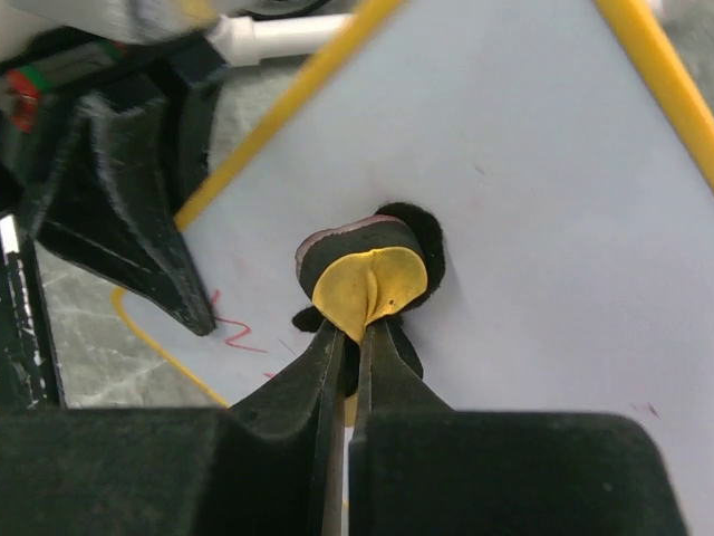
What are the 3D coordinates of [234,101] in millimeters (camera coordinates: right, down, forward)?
(-96, -131, 384)

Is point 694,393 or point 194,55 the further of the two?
point 194,55

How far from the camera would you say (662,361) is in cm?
12.9

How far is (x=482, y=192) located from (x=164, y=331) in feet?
0.649

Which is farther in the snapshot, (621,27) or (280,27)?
(280,27)

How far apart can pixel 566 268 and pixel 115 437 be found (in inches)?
4.64

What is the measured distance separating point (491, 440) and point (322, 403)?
0.052m

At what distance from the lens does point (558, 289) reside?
131 mm

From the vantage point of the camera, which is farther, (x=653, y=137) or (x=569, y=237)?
(x=569, y=237)

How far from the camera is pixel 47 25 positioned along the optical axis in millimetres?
125

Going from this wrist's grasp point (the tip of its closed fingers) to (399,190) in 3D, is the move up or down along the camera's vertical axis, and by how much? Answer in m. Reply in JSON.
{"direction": "up", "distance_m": 0.039}

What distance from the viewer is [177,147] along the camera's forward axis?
170 mm

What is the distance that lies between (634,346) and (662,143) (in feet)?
0.189

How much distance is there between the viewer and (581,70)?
0.324 feet

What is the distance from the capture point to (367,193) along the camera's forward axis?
5.45 inches

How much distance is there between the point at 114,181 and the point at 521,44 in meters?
0.123

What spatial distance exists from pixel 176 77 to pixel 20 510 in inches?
5.76

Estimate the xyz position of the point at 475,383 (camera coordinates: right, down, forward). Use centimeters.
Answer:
(4.2, 4.0, 16.8)

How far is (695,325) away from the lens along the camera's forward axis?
11.8 centimetres

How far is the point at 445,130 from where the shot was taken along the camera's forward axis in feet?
0.387

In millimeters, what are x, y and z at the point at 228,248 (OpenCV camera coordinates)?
(-49, -7, 187)

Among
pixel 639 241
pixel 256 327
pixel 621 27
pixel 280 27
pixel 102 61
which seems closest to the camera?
pixel 621 27

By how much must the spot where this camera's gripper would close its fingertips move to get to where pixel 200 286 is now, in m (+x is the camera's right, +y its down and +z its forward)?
(-0.068, -0.010, 0.061)

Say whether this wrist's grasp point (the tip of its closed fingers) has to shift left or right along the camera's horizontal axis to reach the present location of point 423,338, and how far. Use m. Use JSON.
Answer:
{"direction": "right", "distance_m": 0.022}

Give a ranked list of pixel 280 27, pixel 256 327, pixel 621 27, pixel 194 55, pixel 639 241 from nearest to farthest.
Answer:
pixel 621 27 → pixel 639 241 → pixel 194 55 → pixel 256 327 → pixel 280 27

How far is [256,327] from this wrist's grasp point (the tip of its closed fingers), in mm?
82

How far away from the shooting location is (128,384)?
1.176 feet
